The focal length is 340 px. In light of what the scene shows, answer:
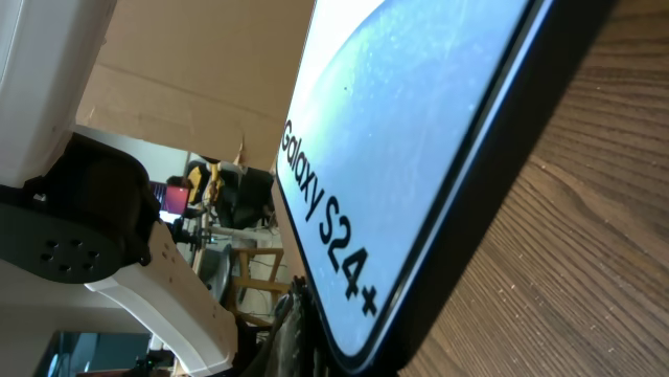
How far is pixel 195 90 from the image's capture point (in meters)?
0.85

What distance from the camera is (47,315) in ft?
13.77

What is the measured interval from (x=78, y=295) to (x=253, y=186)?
297.5 cm

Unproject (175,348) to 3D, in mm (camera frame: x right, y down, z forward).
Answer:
(-164, 170, 354)

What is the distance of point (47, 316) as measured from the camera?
165.11 inches

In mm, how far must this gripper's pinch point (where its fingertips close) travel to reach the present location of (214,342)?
332

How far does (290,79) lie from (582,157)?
29.57 inches

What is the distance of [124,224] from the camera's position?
10.00 inches

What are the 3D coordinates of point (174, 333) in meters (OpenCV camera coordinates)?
(-0.159, 0.148, 0.341)

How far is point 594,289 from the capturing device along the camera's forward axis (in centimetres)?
19.7

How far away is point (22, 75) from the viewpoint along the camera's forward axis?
17.9 centimetres

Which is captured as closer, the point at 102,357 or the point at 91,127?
the point at 91,127

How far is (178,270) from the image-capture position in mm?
330

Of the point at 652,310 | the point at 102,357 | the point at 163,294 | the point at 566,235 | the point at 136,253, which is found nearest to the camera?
the point at 652,310

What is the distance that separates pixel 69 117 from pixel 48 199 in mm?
59

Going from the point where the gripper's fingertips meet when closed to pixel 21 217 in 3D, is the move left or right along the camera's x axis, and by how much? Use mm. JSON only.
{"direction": "left", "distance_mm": 196}

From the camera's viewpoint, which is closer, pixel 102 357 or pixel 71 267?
pixel 71 267

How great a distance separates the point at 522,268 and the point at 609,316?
0.06m

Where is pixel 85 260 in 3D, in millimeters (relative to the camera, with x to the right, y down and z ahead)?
(-177, 53, 241)

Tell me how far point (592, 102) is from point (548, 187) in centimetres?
6.1

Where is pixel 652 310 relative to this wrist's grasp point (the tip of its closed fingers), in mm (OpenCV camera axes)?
(164, 28, 77)

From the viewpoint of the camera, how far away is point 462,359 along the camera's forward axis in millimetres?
268

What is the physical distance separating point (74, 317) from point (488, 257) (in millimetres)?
5528

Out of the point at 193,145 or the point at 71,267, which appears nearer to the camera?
the point at 71,267

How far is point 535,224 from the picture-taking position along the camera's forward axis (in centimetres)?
23.7

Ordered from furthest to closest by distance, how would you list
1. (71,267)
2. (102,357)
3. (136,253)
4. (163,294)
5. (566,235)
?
(102,357) > (163,294) > (136,253) > (71,267) > (566,235)

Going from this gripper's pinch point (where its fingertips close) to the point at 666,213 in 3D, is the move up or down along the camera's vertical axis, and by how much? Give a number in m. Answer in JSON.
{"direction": "up", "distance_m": 0.021}
